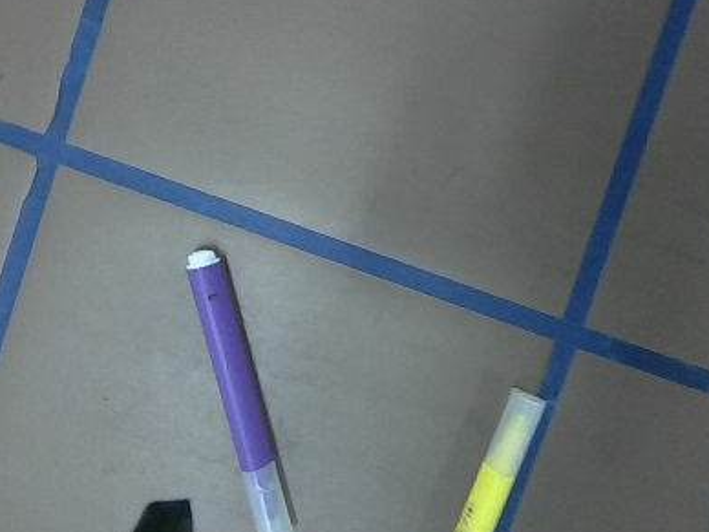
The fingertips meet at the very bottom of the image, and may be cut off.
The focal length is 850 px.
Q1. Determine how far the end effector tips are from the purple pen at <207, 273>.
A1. about 223 mm

